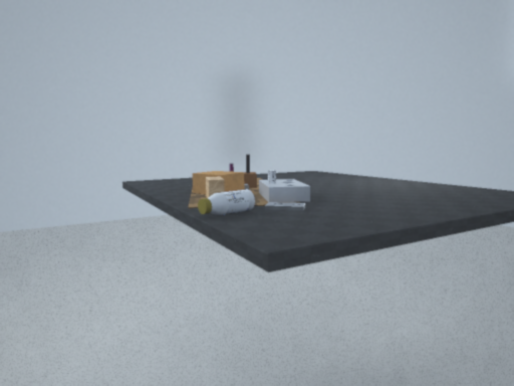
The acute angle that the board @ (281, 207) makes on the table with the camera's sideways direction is 13°.
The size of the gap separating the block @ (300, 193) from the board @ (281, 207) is 1.4 inches.
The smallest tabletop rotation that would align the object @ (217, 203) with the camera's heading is 48°.
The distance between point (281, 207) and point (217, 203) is 5.9 inches.
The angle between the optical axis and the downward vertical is 82°.
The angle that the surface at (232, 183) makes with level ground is 90°.
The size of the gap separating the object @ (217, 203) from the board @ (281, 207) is 1.2 inches.
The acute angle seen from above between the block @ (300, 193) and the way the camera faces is 8°.
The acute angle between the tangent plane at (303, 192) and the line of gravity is 0°.
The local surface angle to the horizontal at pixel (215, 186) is 90°.
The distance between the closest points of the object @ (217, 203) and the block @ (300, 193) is 3.6 inches.
